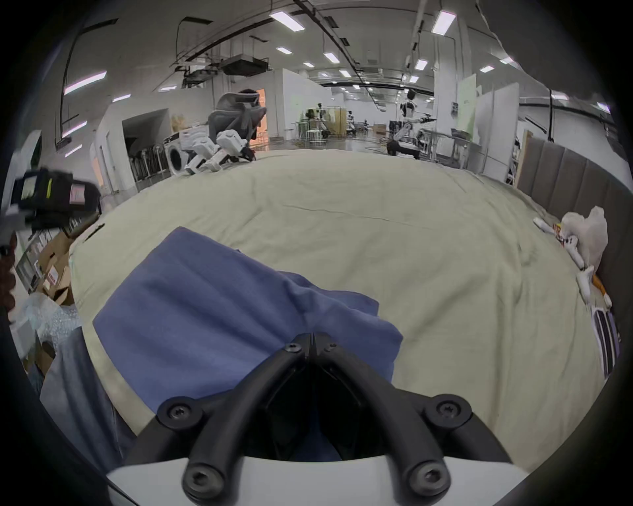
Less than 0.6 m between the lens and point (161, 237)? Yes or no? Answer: Yes
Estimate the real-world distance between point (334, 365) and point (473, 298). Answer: About 0.180 m
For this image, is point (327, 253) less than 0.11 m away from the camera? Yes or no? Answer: No
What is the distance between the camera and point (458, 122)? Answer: About 2.514 m
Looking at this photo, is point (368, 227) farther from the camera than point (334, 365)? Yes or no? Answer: Yes
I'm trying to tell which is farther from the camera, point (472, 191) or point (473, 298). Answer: Point (472, 191)
